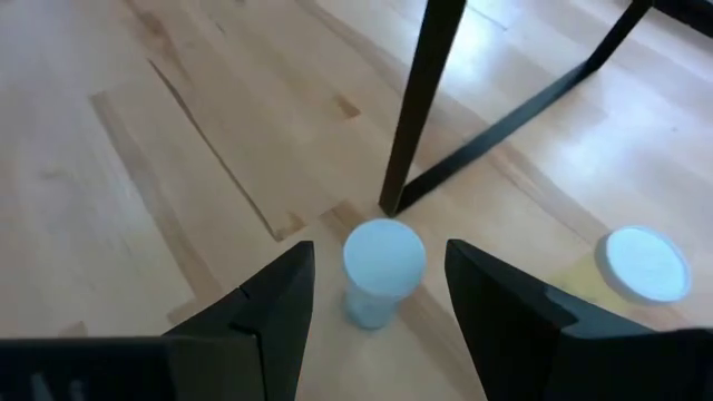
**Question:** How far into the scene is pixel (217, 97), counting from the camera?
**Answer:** 23.1 cm or so.

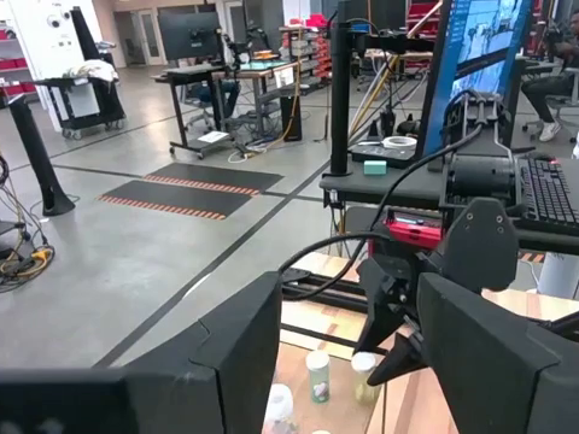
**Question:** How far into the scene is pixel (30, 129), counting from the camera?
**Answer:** 321.3 cm or so.

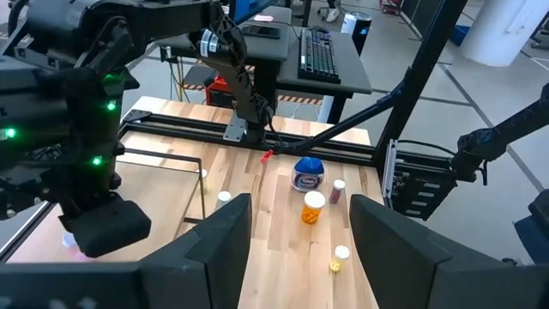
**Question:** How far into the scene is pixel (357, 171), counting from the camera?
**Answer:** 76.7 cm or so.

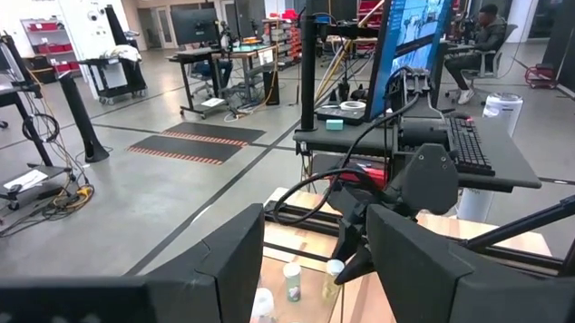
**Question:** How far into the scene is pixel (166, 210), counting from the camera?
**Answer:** 237.5 cm or so.

